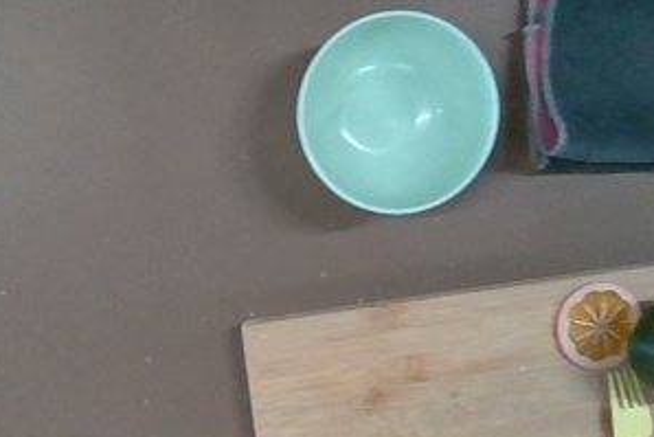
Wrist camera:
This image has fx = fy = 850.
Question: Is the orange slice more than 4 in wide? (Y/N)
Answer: N

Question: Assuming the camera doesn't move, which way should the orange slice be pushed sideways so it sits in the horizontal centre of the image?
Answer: left

